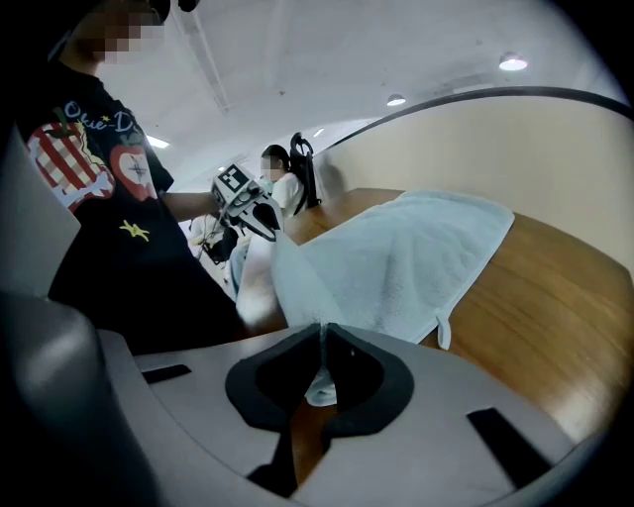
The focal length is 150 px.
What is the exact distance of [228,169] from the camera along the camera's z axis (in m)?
0.261

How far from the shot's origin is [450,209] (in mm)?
265

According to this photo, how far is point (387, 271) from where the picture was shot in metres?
0.194

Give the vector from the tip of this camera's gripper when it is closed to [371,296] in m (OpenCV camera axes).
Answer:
(0.062, -0.002, 0.060)

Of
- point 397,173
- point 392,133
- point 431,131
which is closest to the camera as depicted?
point 431,131

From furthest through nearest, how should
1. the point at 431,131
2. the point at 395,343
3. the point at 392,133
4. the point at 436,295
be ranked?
the point at 392,133
the point at 431,131
the point at 436,295
the point at 395,343

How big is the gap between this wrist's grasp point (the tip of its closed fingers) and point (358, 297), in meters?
0.079

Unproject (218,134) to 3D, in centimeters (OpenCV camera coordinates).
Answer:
(-271.0, -303.0, 272.7)

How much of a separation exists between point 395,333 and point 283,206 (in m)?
0.943

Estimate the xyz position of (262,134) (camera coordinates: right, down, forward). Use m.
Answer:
(-1.728, -3.277, 3.306)

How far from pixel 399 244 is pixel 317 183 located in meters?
1.206

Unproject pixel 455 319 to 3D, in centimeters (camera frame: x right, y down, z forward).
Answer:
(13.4, 6.9, 11.6)

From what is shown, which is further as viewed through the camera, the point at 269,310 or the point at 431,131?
the point at 431,131

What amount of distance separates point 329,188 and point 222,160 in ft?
13.847

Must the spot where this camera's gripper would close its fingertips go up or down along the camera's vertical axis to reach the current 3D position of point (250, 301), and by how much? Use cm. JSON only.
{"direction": "down", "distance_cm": 3.8}

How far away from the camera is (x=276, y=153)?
90.2cm

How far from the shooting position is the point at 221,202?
279mm

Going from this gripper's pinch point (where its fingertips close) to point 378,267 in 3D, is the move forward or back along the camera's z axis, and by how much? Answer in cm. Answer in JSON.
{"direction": "forward", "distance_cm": 9.7}

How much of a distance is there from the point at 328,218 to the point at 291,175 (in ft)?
2.088

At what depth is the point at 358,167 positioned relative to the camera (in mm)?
664

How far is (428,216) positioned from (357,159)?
0.532 metres

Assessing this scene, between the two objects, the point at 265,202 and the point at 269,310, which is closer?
the point at 269,310

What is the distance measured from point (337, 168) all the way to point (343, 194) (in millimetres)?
262

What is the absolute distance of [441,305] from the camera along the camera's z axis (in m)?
0.131

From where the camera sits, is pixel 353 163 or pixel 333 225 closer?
pixel 333 225

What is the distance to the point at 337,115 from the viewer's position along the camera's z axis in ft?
11.913

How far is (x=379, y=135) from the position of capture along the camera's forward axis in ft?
1.476
